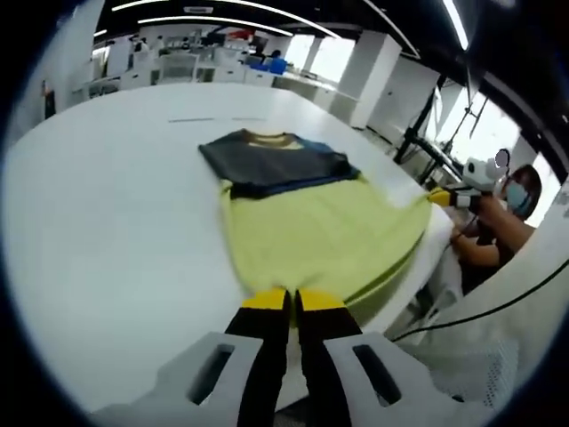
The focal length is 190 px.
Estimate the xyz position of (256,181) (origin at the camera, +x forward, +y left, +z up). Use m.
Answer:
(0.285, 0.055, 0.044)

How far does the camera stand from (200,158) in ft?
0.98

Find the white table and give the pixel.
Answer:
(108, 222)

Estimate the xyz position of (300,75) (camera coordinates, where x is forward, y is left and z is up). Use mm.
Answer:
(3417, -174, 2982)

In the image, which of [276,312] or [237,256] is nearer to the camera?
[276,312]

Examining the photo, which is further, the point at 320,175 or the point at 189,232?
the point at 320,175

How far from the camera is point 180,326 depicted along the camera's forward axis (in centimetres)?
12.6

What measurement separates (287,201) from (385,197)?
0.25m

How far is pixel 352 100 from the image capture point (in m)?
3.46

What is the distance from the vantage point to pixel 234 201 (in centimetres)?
24.7

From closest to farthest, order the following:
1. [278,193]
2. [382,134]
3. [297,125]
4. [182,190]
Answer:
[182,190]
[278,193]
[297,125]
[382,134]

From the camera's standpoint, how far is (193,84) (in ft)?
2.26

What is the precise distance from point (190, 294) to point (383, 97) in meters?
5.41

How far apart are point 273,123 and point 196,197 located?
14.68 inches

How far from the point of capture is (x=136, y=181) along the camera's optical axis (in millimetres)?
216

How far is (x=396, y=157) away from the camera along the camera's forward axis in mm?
812

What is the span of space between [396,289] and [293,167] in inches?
10.83

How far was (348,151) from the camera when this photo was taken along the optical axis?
53.2 centimetres
